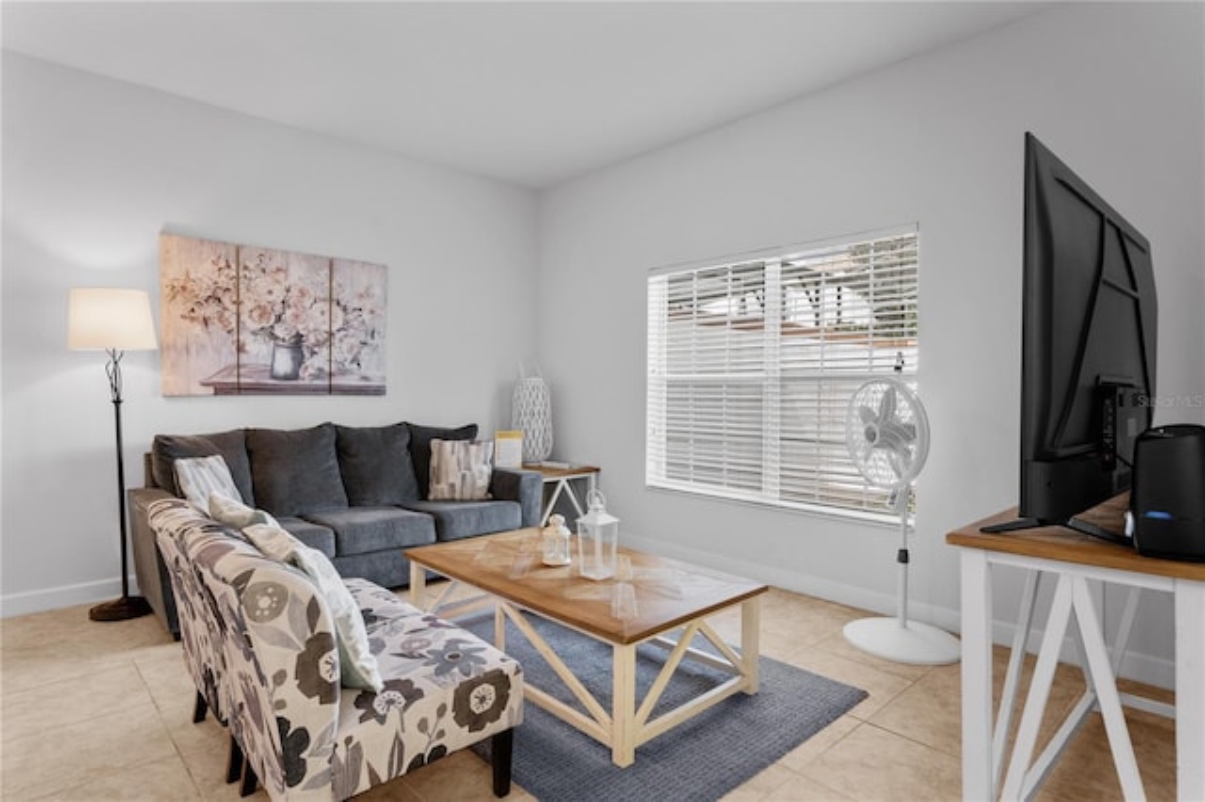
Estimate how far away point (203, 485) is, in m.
3.260
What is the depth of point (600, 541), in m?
2.479
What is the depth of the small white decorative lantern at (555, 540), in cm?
262.5
